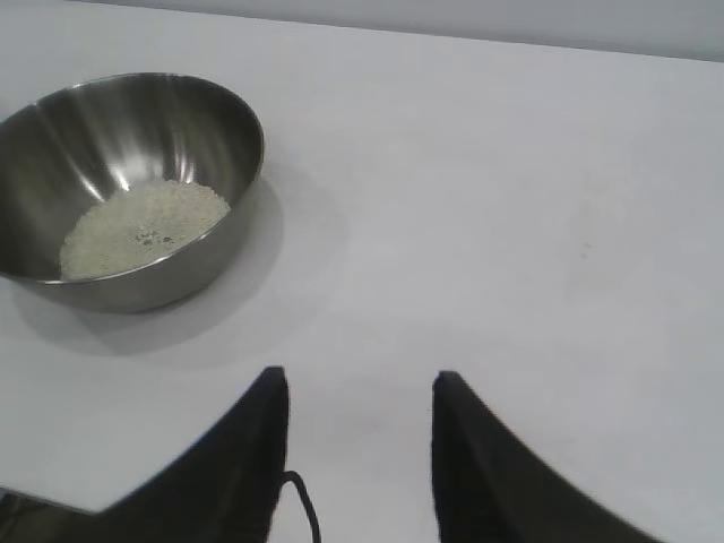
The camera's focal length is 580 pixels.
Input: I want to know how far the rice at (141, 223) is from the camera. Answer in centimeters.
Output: 46.1 centimeters
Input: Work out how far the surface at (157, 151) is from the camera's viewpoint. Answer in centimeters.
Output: 48.3 centimeters
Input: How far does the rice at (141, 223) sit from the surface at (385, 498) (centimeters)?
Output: 28.3 centimeters
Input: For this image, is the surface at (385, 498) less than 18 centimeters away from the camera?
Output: no
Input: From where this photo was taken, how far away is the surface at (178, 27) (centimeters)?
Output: 66.7 centimeters
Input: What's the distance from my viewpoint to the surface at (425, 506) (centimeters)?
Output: 32.2 centimeters
